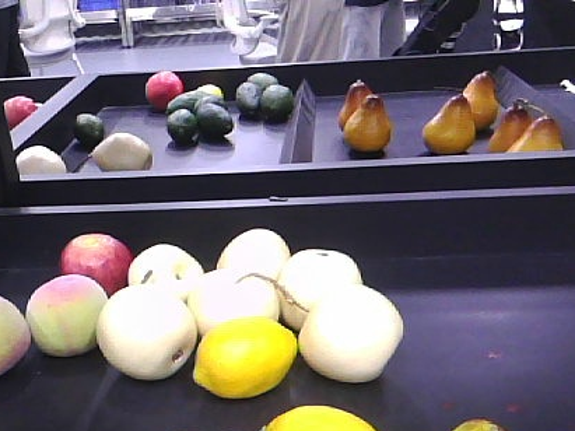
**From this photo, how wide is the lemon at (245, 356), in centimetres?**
Approx. 8.1 cm

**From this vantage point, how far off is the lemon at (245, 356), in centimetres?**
Approx. 54.9 cm

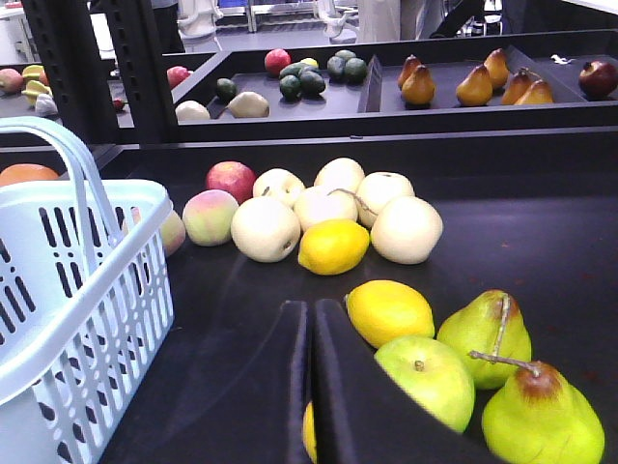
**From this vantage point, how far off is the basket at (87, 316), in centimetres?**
Approx. 32.1 cm

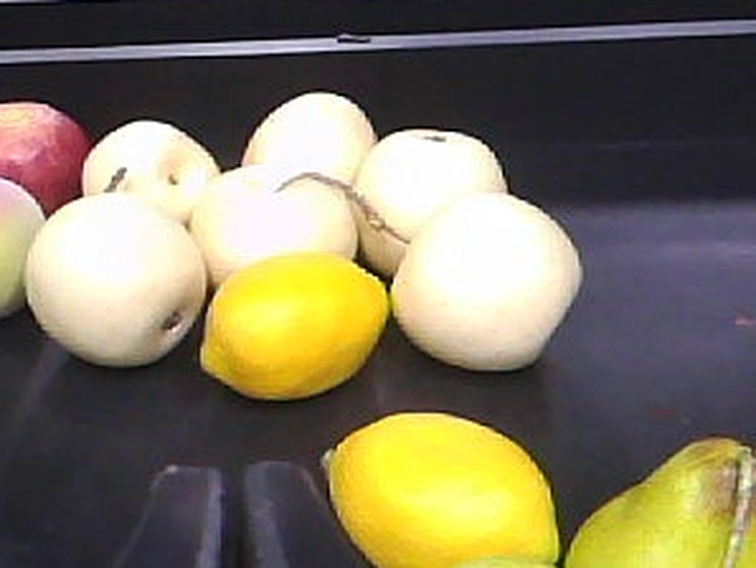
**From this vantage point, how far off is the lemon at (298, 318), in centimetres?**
Approx. 54.8 cm

